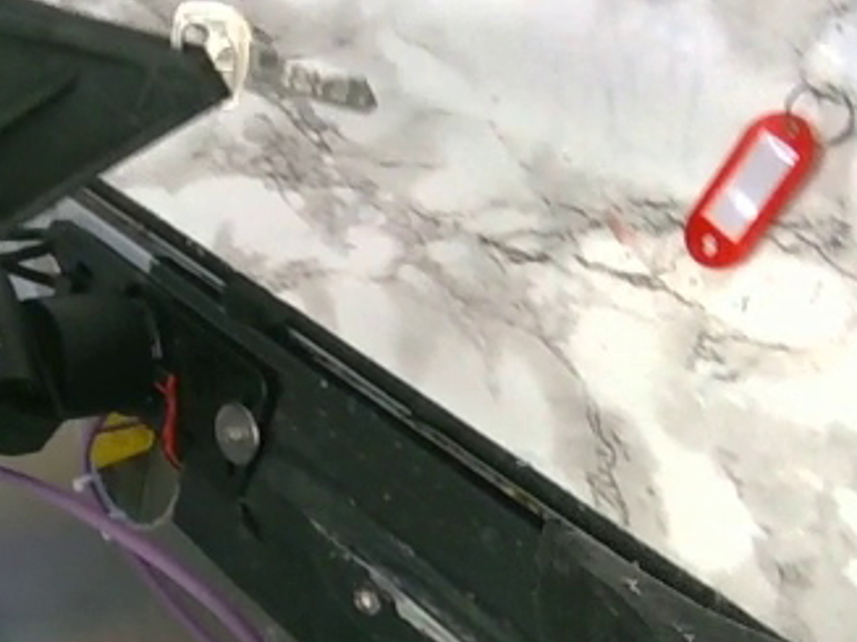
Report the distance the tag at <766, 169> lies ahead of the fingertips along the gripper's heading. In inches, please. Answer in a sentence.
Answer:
The approach-axis offset between the TCP and the tag at <766, 169> is 6.4 inches.
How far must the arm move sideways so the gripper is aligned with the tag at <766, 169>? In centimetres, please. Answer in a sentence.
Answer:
The off-center distance of the tag at <766, 169> from the gripper centerline is 14.6 centimetres to the right.
